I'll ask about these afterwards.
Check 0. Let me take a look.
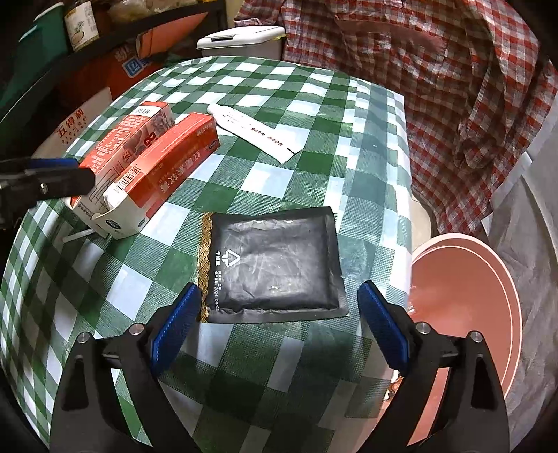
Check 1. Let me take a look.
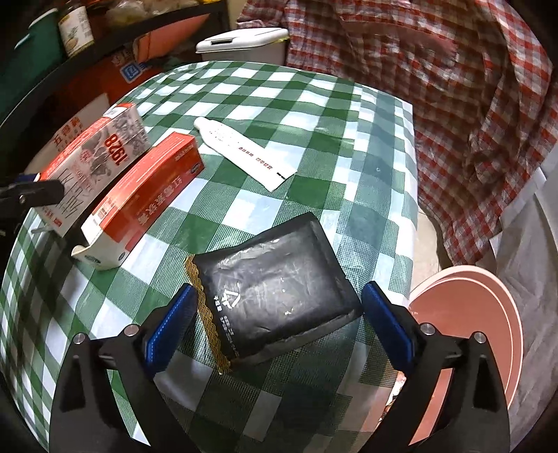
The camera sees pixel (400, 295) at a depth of 109 mm.
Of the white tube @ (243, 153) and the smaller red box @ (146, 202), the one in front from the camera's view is the smaller red box.
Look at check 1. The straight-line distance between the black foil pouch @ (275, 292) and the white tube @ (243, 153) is 113 mm.
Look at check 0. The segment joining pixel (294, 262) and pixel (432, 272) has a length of 203 mm.
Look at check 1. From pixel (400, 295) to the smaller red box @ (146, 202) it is 174 mm.
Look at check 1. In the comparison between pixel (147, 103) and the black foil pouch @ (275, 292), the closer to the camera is the black foil pouch @ (275, 292).
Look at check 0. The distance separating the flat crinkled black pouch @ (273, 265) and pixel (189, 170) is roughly 104 mm.
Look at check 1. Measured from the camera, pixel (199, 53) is 388 mm away.
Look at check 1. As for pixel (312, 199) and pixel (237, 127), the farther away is pixel (237, 127).
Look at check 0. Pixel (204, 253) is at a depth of 128 mm.
